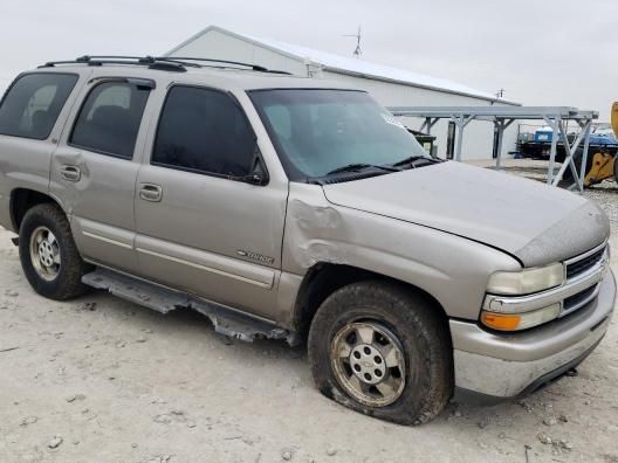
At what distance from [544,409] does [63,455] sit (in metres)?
2.68

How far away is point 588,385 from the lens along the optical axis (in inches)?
150

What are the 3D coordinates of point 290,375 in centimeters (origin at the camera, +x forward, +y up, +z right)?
(383, -94, -12)

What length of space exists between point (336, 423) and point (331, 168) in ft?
4.87

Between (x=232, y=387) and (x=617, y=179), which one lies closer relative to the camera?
(x=232, y=387)

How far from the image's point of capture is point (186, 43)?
80.2 ft

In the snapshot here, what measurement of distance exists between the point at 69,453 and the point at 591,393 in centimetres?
307

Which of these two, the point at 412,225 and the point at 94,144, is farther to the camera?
the point at 94,144

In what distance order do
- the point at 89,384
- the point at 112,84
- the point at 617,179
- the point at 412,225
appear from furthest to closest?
the point at 617,179 > the point at 112,84 > the point at 89,384 > the point at 412,225

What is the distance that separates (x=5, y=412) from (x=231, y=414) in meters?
1.25

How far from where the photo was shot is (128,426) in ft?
10.4

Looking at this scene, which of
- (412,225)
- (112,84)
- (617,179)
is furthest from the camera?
(617,179)

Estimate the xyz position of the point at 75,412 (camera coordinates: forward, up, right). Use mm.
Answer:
(3288, -1016, -1312)

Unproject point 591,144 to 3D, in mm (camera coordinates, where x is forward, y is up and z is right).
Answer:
(18877, 2736, 8882)

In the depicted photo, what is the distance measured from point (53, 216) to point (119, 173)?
995 millimetres

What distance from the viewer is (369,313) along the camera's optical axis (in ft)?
10.4

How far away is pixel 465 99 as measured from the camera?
33.1m

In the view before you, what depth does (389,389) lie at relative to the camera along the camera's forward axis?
3256 mm

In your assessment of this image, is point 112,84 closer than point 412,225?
No

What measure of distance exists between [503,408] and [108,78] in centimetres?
360

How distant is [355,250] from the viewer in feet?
10.4

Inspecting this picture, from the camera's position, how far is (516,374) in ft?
9.37

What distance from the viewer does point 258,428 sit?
3206 millimetres
